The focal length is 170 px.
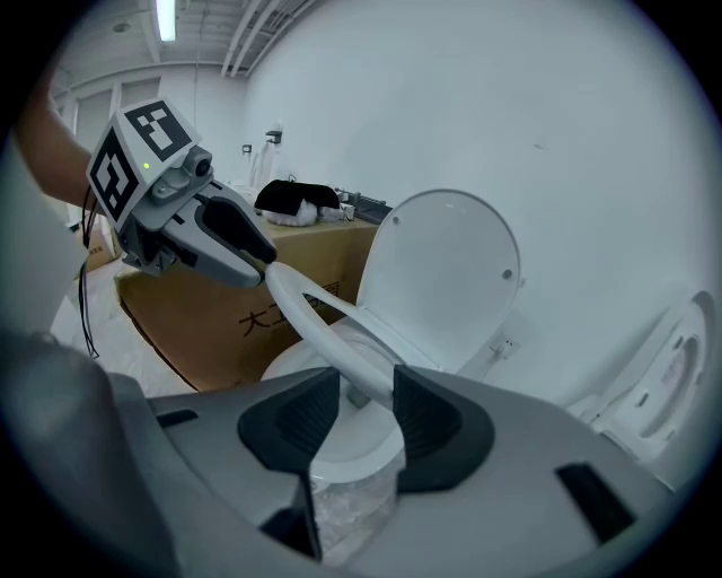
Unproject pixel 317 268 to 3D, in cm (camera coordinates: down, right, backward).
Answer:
(-4.7, -13.7, -48.2)

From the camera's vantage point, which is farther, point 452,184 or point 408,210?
point 452,184

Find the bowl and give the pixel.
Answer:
[350,452]

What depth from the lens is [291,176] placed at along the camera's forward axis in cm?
107.2

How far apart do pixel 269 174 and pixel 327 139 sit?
1.556ft

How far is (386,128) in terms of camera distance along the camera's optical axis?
53.4 centimetres

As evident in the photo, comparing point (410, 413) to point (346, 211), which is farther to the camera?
point (346, 211)

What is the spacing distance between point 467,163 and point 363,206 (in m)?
0.43

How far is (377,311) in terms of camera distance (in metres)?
0.49

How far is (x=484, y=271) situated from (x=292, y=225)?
472 mm

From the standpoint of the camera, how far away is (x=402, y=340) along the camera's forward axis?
449 millimetres

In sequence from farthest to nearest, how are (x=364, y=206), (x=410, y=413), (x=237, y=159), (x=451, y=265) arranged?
(x=237, y=159) > (x=364, y=206) > (x=451, y=265) > (x=410, y=413)

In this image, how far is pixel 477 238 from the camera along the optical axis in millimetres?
287

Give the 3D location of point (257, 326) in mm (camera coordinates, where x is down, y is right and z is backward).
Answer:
(118, -297, -419)

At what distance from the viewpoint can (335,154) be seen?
0.75 meters

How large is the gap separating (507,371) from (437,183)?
0.71 m

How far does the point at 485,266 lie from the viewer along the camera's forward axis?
28.6cm

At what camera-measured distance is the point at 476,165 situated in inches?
15.52
